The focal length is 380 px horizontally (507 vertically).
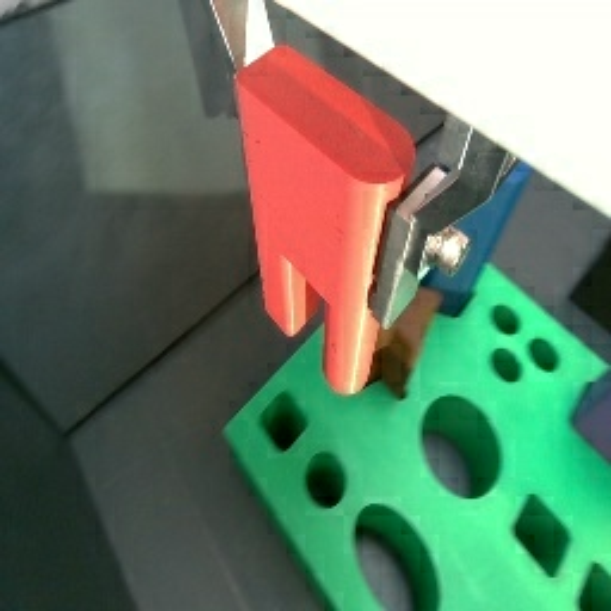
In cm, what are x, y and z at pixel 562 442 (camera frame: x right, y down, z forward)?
(17.4, 6.7, 24.4)

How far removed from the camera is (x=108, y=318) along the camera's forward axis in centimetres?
29.8

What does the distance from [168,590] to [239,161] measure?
26.3 cm

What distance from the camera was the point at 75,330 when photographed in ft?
0.938

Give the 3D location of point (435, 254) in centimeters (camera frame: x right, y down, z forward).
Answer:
(3.9, -1.2, 10.7)

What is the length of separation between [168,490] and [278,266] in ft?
0.593

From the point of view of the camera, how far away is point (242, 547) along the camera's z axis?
0.259m

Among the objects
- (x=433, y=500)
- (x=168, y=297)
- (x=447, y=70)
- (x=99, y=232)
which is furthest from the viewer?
(x=168, y=297)

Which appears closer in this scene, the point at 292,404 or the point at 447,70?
the point at 447,70

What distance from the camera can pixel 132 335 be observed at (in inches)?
12.10

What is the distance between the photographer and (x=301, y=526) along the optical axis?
0.220m

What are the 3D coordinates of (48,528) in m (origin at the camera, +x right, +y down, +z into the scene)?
(-0.146, 0.097, 0.217)

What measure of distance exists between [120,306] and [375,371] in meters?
0.205

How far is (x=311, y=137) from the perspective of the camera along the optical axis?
0.372ft

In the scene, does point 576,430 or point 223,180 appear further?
point 223,180

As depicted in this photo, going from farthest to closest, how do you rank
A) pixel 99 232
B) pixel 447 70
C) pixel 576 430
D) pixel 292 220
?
pixel 99 232 > pixel 576 430 > pixel 292 220 > pixel 447 70

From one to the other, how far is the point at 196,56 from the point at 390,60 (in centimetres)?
28.4

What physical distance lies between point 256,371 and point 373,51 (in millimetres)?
257

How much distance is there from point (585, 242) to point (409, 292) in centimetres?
38.1

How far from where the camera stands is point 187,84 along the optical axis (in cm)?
31.4

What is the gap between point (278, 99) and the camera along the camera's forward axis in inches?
4.80

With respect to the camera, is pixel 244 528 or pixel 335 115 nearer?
pixel 335 115

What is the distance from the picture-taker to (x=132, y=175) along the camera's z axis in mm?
298
